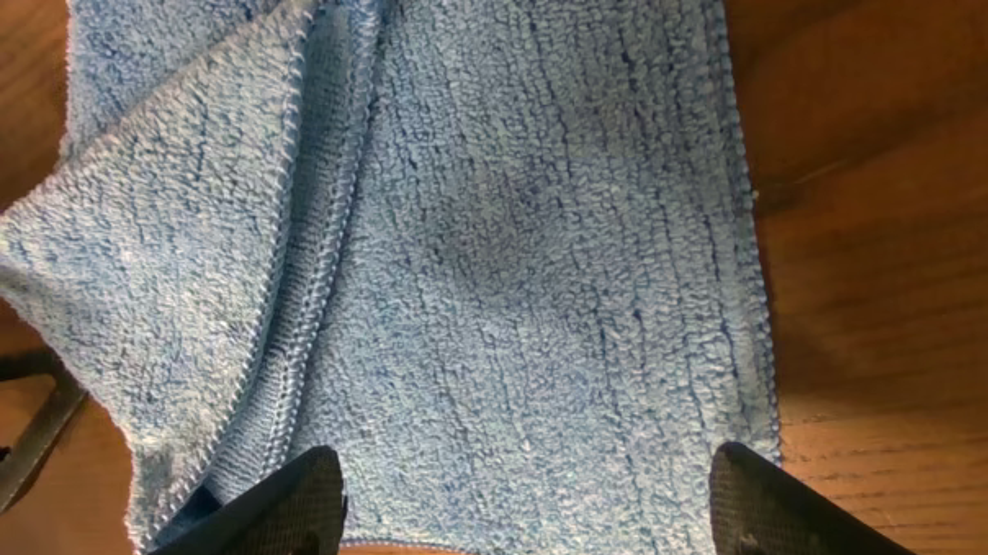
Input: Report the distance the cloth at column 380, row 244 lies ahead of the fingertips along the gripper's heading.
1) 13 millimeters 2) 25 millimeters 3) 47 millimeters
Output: 3)
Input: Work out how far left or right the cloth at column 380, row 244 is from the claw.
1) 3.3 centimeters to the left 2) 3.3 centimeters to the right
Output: 1)
